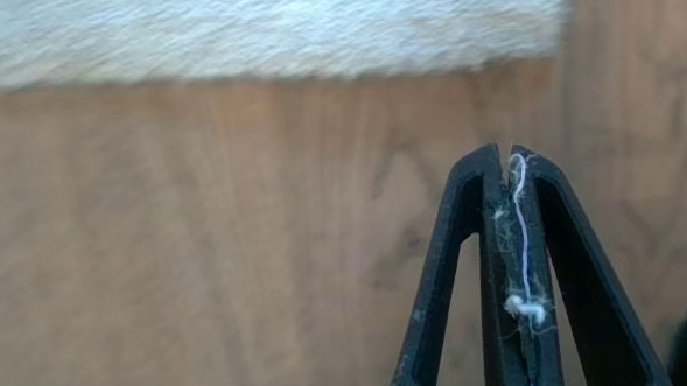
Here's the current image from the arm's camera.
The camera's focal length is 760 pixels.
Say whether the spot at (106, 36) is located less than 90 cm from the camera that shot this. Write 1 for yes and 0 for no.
1
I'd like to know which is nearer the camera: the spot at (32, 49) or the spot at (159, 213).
The spot at (32, 49).
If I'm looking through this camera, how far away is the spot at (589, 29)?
42.1 cm.
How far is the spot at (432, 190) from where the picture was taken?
46.7 cm.
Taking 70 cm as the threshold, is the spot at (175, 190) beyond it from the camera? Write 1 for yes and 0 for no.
0
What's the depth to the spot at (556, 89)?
43.9 cm.
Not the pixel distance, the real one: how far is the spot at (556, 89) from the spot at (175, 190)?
23.0 cm.
